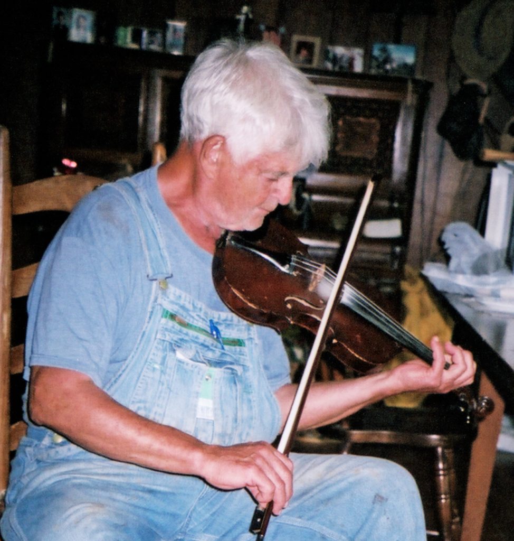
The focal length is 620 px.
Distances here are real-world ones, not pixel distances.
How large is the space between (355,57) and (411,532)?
9.80 ft

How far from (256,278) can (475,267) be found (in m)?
0.88

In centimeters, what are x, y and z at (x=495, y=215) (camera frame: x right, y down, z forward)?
(78, -18, 203)

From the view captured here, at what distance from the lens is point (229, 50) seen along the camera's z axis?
1.17 m

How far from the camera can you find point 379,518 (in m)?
1.07

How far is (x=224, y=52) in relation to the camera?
1.17m

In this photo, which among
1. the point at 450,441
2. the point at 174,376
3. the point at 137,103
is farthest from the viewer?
the point at 137,103

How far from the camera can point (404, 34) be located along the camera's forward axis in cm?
353

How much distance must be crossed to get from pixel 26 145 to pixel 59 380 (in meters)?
3.07

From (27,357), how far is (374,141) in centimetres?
254

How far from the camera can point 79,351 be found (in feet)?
2.98

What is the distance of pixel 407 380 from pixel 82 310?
675 millimetres

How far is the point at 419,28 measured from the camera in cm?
352

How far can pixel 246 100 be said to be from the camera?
1100 mm

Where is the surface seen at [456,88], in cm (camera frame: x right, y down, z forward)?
(114, -104, 356)

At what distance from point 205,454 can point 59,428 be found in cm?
22

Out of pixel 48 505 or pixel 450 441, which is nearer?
pixel 48 505

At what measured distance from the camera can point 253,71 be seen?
1117 millimetres

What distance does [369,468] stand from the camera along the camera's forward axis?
1109 millimetres

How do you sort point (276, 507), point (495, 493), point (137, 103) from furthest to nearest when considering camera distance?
point (137, 103) → point (495, 493) → point (276, 507)

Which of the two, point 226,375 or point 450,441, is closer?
point 226,375

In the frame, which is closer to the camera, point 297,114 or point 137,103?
point 297,114

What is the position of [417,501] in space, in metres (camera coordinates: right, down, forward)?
(0.28, 0.41, 1.10)
